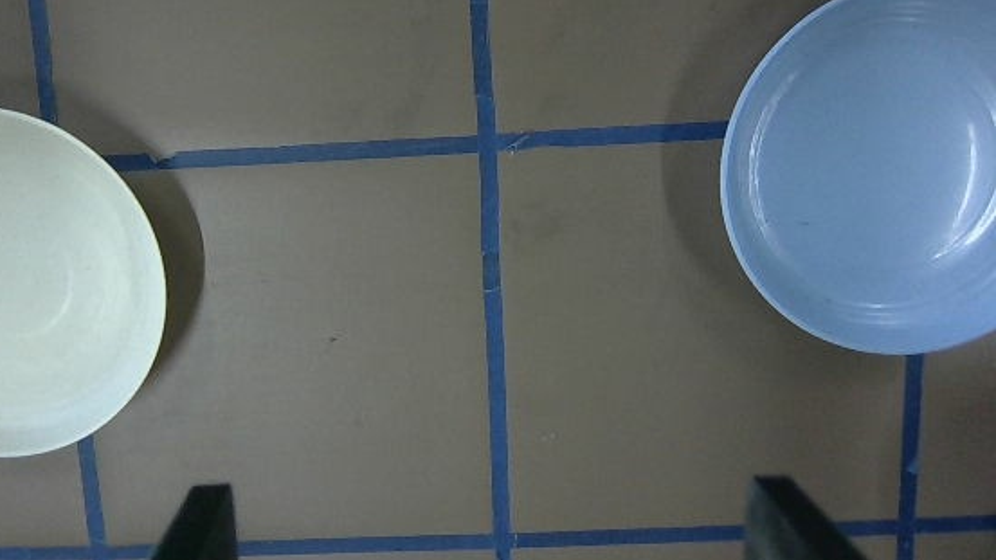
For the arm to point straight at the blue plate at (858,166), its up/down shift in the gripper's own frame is 4.2 centimetres up.
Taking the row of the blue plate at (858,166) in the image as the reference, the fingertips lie below it.
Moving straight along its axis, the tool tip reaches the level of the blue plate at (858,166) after 30.6 centimetres.
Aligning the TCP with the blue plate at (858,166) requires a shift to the right.
